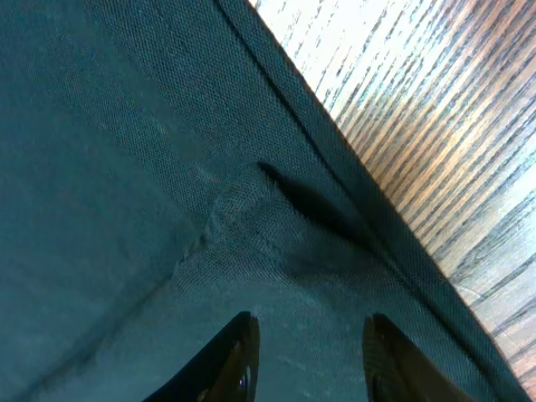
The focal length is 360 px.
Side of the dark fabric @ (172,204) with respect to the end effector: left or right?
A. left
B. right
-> A
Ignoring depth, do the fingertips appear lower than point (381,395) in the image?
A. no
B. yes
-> A
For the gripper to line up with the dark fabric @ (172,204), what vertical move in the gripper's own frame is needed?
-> Up: 13 mm.
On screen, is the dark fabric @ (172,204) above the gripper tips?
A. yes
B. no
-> A
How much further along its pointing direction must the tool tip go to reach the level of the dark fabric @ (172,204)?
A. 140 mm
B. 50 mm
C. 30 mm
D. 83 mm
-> B
